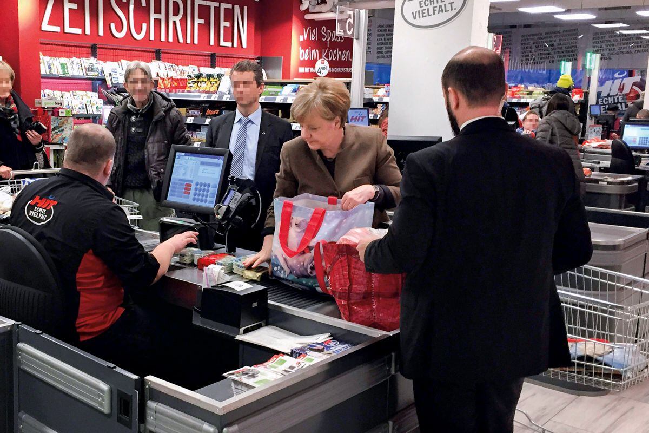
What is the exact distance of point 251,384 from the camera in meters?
1.69

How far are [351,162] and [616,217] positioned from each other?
121 inches

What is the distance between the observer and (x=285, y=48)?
13.3m

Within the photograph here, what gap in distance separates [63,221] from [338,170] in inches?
41.2

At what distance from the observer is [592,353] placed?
2.75 m

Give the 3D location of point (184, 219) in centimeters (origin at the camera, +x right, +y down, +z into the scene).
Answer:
(-64, 1, 302)

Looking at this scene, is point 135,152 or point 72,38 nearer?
point 135,152

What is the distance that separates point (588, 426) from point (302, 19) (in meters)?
11.3

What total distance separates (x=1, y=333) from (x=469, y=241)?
1.49m

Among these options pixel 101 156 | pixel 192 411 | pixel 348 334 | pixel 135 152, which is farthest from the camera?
pixel 135 152

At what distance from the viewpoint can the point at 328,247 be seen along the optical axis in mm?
2182

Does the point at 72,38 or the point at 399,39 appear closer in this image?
the point at 399,39

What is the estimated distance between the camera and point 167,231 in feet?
9.75

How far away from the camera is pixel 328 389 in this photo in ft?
5.68

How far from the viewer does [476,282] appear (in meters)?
1.73

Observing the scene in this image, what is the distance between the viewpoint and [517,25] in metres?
20.8

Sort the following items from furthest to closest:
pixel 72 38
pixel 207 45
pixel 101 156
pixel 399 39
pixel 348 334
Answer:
pixel 207 45 > pixel 72 38 > pixel 399 39 > pixel 101 156 > pixel 348 334

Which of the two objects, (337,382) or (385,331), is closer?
(337,382)

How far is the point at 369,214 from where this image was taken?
232 cm

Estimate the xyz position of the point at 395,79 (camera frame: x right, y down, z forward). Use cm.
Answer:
(60, -116, 559)

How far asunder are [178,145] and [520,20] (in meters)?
19.0

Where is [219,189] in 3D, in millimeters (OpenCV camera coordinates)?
(-456, -116, 2857)

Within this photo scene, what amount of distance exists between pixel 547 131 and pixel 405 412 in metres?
4.65
